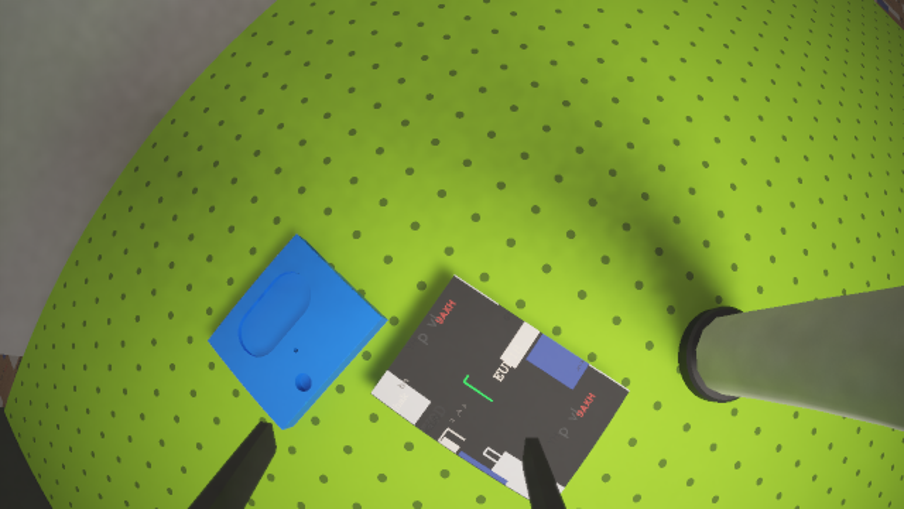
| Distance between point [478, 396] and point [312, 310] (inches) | 6.2 inches |
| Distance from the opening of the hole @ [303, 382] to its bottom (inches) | 0.5 inches |
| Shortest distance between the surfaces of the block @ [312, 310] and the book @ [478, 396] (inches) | 1.2 inches |
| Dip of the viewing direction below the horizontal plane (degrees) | 76° |
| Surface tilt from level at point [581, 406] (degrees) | 0° |
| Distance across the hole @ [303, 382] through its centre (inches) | 0.6 inches |
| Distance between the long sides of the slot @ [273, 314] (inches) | 1.7 inches |
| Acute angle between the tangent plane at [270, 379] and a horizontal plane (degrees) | 0° |
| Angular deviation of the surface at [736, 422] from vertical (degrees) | 90° |
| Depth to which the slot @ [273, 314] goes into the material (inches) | 0.2 inches |
